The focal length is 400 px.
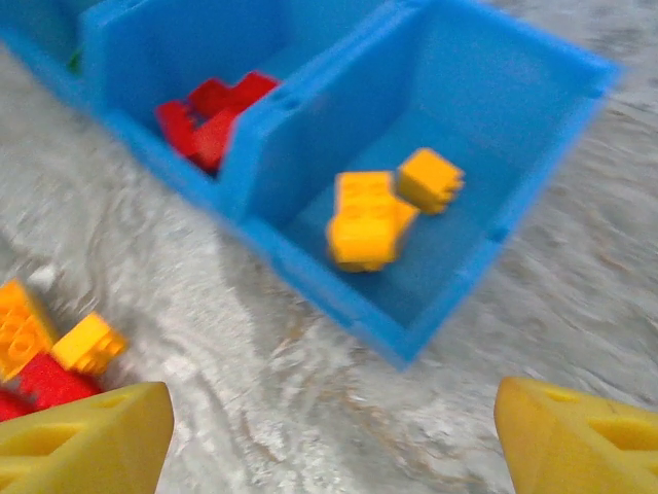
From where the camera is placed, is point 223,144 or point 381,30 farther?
point 223,144

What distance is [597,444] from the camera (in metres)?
0.062

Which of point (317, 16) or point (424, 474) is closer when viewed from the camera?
point (424, 474)

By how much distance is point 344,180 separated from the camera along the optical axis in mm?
255

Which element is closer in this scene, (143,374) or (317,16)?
(143,374)

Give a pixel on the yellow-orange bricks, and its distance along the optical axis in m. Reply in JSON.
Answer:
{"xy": [375, 211], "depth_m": 0.240}

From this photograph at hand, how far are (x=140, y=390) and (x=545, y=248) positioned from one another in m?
0.330

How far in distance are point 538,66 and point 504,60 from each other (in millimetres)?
26

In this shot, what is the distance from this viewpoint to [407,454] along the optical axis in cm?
25.7

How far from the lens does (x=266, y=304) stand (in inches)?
11.88

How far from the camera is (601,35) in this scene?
0.397 meters

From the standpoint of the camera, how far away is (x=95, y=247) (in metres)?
0.319

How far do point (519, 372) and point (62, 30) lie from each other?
1.673ft

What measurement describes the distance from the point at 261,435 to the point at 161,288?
0.132 metres

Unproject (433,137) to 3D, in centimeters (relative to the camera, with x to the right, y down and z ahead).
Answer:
(9.7, -10.3, 37.6)

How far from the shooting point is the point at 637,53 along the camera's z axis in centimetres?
39.5

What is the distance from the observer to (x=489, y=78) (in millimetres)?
323

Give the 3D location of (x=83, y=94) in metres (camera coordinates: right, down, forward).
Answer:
(-0.193, -0.120, 0.310)
